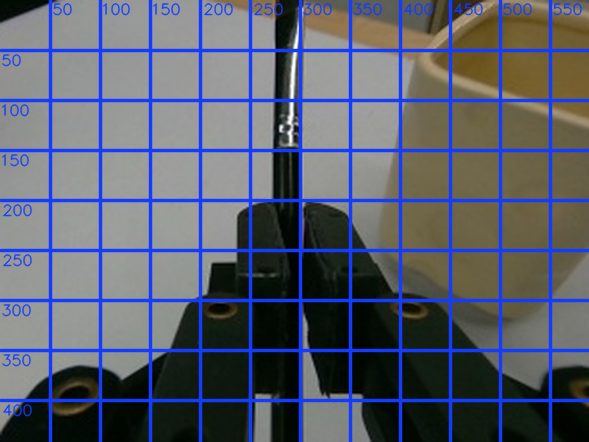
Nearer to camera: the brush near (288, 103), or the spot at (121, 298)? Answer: The brush near (288, 103)
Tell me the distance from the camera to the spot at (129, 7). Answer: 20.1 in
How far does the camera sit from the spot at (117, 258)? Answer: 9.4 in
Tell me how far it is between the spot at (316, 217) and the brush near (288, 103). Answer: 1.0 in
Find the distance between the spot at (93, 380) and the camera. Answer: 2.2 in
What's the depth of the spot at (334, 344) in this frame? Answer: 3.0 in
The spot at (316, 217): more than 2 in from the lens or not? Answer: Yes
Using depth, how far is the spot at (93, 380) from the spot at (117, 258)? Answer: 7.8 in
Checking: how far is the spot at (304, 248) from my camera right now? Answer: 3.6 in
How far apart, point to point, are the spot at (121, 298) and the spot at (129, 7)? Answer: 17.1 in
